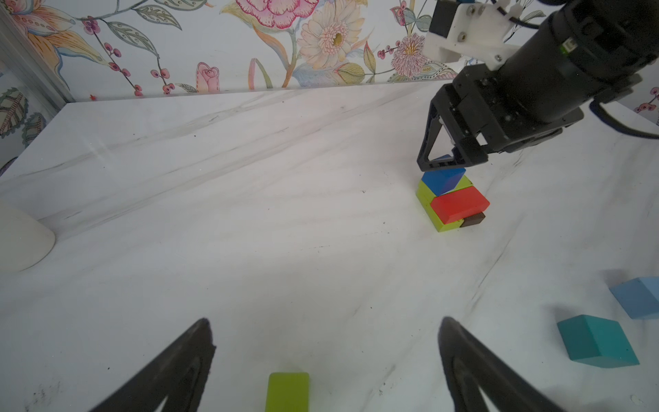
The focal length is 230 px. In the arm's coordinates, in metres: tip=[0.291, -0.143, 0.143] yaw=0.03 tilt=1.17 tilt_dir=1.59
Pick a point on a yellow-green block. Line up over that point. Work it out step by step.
Yellow-green block: at (287, 385)
Spot straight below the gripper: (318, 373)
Error right in the image ≈ -0.023 m
Error up in the image ≈ -0.009 m
Image right, in the arm's axes = (cos(yaw), sin(yaw)) = (cos(0.03), sin(0.03)) = (1.000, 0.030)
Image up, in the arm's axes = (-sin(yaw), cos(yaw)) = (-0.030, 1.000)
Move = error right · image right + error up · image up = -0.023 · (1.000, 0.030) + (-0.009) · (-0.030, 1.000) = (-0.023, -0.010) m
New position = tip + move = (0.291, -0.143) + (-0.023, -0.010) = (0.268, -0.153) m
Length of the move = √((-0.023)² + (-0.010)²) = 0.025 m
Lined up to begin with (within 0.02 m)? 0.025 ≥ 0.02, so no
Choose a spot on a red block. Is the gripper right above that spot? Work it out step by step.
Red block: at (463, 203)
Spot straight below the gripper: (318, 373)
Error right in the image ≈ 0.171 m
Error up in the image ≈ 0.152 m
Image right, in the arm's axes = (cos(yaw), sin(yaw)) = (cos(0.03), sin(0.03)) = (1.000, 0.030)
Image up, in the arm's axes = (-sin(yaw), cos(yaw)) = (-0.030, 1.000)
Move = error right · image right + error up · image up = 0.171 · (1.000, 0.030) + 0.152 · (-0.030, 1.000) = (0.166, 0.157) m
New position = tip + move = (0.291, -0.143) + (0.166, 0.157) = (0.457, 0.014) m
Length of the move = √(0.166² + 0.157²) = 0.228 m
Lined up (within 0.02 m)? 0.228 ≥ 0.02, so no
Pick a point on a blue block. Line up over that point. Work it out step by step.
Blue block: at (440, 181)
Spot straight below the gripper: (318, 373)
Error right in the image ≈ 0.139 m
Error up in the image ≈ 0.167 m
Image right, in the arm's axes = (cos(yaw), sin(yaw)) = (cos(0.03), sin(0.03)) = (1.000, 0.030)
Image up, in the arm's axes = (-sin(yaw), cos(yaw)) = (-0.030, 1.000)
Move = error right · image right + error up · image up = 0.139 · (1.000, 0.030) + 0.167 · (-0.030, 1.000) = (0.134, 0.171) m
New position = tip + move = (0.291, -0.143) + (0.134, 0.171) = (0.425, 0.028) m
Length of the move = √(0.134² + 0.171²) = 0.217 m
Lined up to begin with (within 0.02 m)? 0.217 ≥ 0.02, so no
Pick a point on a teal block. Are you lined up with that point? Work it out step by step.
Teal block: at (593, 336)
Spot straight below the gripper: (318, 373)
Error right in the image ≈ 0.231 m
Error up in the image ≈ 0.019 m
Image right, in the arm's axes = (cos(yaw), sin(yaw)) = (cos(0.03), sin(0.03)) = (1.000, 0.030)
Image up, in the arm's axes = (-sin(yaw), cos(yaw)) = (-0.030, 1.000)
Move = error right · image right + error up · image up = 0.231 · (1.000, 0.030) + 0.019 · (-0.030, 1.000) = (0.230, 0.026) m
New position = tip + move = (0.291, -0.143) + (0.230, 0.026) = (0.521, -0.117) m
Length of the move = √(0.230² + 0.026²) = 0.231 m
Lined up (within 0.02 m)? 0.231 ≥ 0.02, so no
